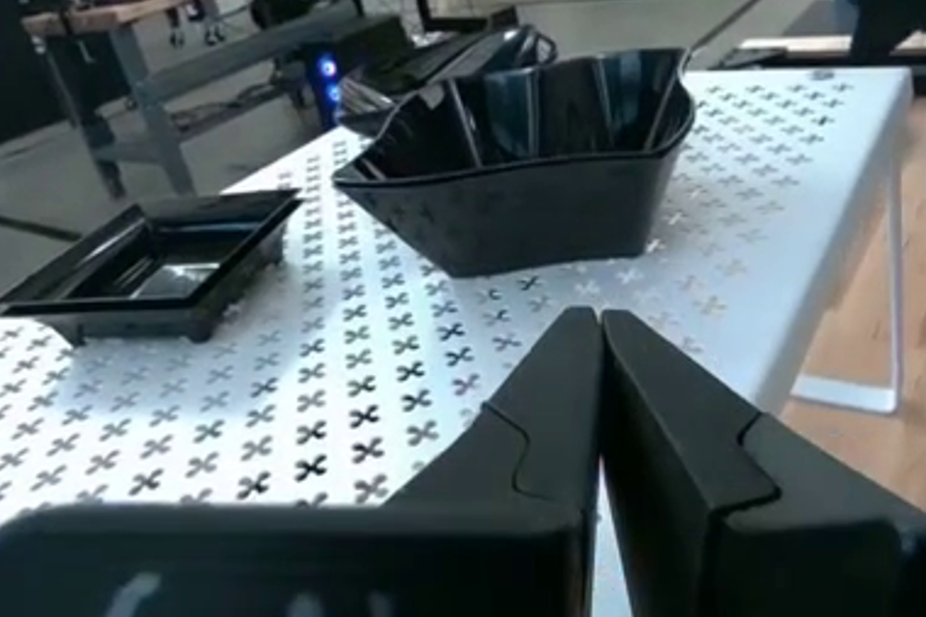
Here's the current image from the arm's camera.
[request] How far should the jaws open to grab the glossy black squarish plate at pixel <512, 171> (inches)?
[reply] 3 inches
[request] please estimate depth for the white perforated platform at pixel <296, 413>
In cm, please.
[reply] 18 centimeters
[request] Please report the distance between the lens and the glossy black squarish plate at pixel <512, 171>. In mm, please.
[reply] 192 millimeters
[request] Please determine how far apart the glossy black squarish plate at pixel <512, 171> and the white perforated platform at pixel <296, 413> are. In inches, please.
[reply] 3 inches
